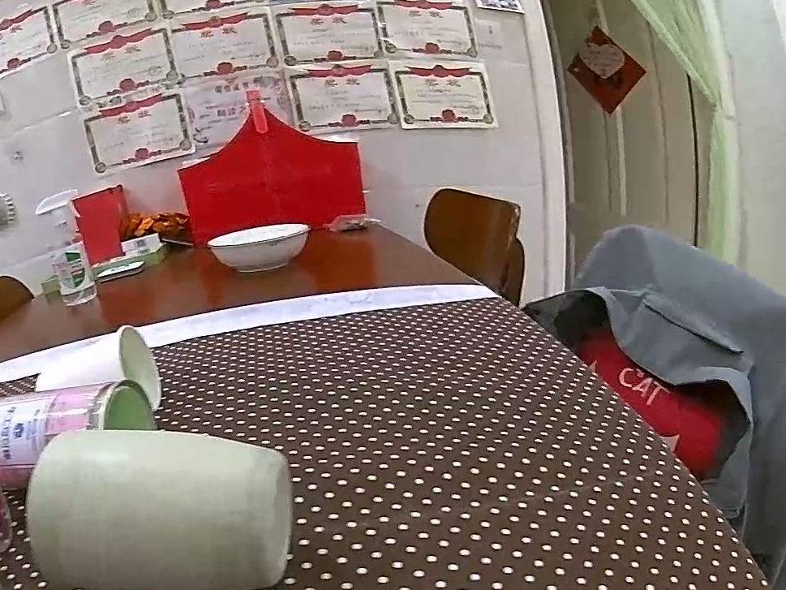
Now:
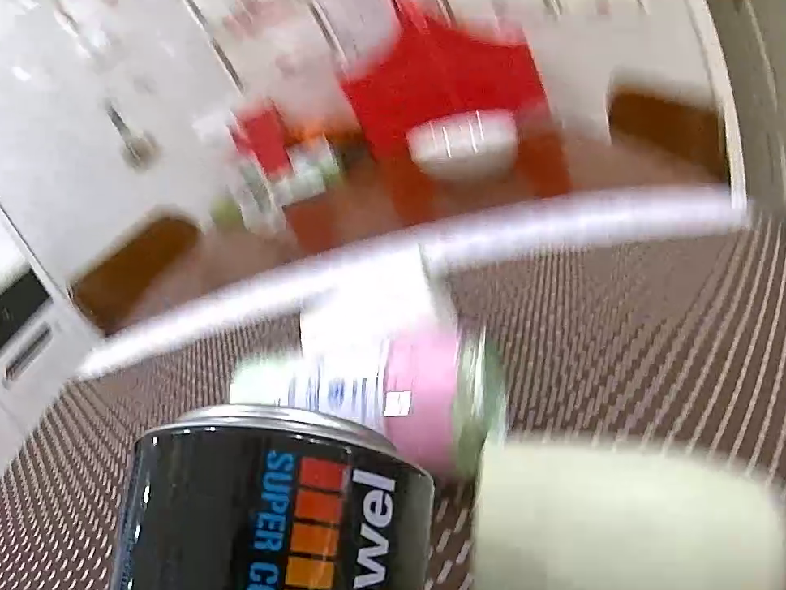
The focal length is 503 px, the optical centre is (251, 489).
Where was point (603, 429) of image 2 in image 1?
hidden
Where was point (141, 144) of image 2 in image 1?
[1, 210]
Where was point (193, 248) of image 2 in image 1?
[19, 316]
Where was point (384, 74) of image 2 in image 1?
[221, 169]
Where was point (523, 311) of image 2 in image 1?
[224, 366]
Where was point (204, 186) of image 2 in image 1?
[45, 257]
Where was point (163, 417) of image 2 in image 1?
out of view
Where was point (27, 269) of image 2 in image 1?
out of view
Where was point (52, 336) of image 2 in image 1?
out of view
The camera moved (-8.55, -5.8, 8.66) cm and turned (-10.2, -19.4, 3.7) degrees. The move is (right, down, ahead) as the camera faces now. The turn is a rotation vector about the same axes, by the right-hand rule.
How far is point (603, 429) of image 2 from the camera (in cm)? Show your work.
In image 1: hidden, so can't triangulate
Depth: about 21.3 cm
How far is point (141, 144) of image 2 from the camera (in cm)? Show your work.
In image 1: (1, 210)
Lens distortion: too large to triangulate
Depth: about 110.8 cm
